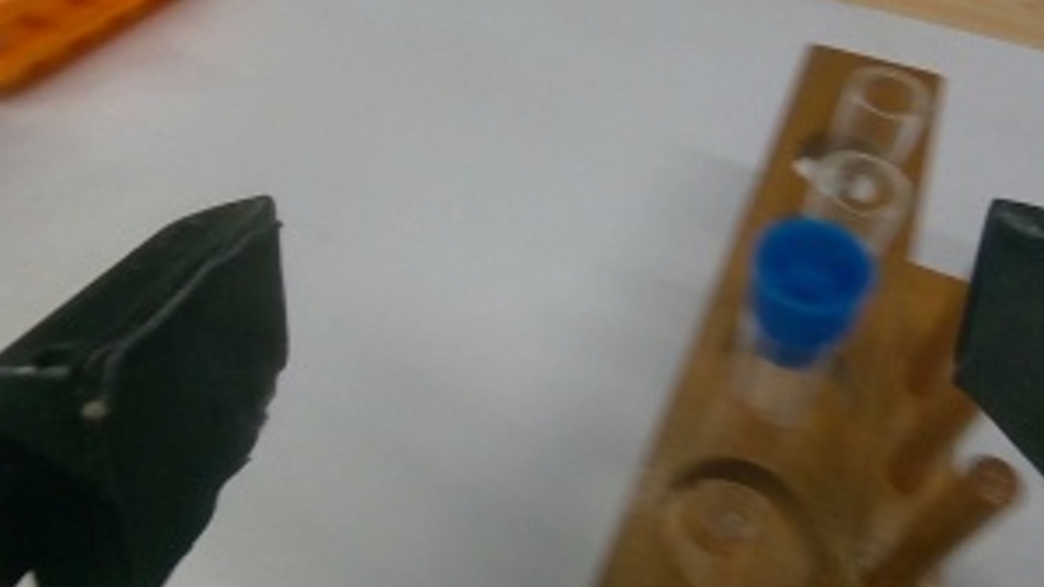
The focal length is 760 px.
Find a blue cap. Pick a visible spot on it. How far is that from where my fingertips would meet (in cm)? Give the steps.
Where the fingertips would meet: at (603, 235), depth: about 11.2 cm
Blue cap: at (815, 267), depth: about 10.6 cm
Ahead = object depth - fingertip depth = 10.6 - 11.2 = -0.6 cm
Right of the fingertips: about 2.9 cm
Down from the fingertips: about 0.4 cm
Distance = sqrt(ahead^2 + right^2 + down^2) = sqrt((-0.6)^2 + 2.9^2 + 0.4^2) = 3.0 cm
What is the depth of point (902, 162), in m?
0.155
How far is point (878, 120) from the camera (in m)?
0.148
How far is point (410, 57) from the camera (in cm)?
34.8
